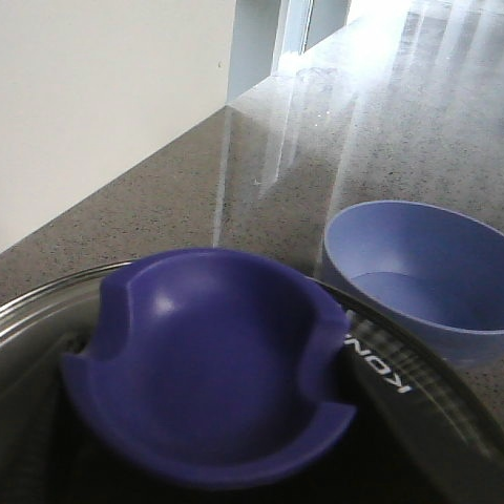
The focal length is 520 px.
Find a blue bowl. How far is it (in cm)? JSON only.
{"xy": [202, 377], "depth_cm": 10.7}
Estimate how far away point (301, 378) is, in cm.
10.3
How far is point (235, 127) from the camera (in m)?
0.671
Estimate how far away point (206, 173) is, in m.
0.562
